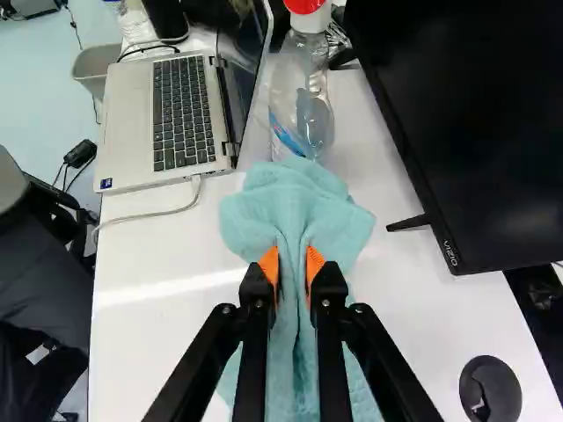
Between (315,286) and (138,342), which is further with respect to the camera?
(138,342)

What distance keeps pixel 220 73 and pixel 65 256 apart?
0.586m

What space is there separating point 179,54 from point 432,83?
1.631 feet

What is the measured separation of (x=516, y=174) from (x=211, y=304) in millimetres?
369

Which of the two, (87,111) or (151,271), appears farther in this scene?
(87,111)

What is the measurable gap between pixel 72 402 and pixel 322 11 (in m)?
1.514

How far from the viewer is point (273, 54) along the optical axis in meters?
0.473

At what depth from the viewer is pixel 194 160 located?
354 mm

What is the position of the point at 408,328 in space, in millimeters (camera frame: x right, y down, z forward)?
(164, 150, 287)

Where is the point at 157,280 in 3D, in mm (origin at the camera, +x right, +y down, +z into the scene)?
(-190, 88, 299)

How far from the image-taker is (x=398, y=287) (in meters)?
0.305

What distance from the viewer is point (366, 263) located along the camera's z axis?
1.040ft

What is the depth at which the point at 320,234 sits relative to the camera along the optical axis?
0.175m

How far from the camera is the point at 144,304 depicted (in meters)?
0.288

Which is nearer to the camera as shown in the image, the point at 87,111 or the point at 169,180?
the point at 169,180

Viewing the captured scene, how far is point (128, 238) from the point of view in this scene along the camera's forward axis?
0.319m

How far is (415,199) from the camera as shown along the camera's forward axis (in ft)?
1.177
